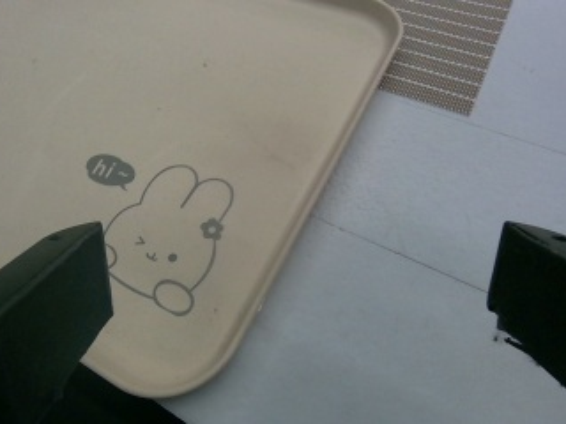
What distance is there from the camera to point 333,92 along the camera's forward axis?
23.2 centimetres

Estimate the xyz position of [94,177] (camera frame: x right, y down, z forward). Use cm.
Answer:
(-10.6, -1.9, 21.1)

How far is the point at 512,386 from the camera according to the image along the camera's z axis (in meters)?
0.158

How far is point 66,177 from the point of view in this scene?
0.211 m

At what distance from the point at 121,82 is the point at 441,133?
19.9cm

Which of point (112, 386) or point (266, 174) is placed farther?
point (266, 174)

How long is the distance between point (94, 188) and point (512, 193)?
22.0 cm

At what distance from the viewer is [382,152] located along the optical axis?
0.213m

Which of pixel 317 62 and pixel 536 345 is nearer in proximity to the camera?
pixel 536 345

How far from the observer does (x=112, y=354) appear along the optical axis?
165mm

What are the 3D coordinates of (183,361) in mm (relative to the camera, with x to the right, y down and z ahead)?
(-43, 65, 164)

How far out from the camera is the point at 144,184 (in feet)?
0.679

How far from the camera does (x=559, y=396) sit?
15.6 centimetres

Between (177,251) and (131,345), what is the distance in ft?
0.155

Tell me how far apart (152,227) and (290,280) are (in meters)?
0.076

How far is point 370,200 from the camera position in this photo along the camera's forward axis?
0.654 ft

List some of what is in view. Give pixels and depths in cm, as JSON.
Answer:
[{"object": "tray", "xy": [154, 113], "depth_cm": 23.1}]

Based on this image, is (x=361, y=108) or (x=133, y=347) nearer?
(x=133, y=347)
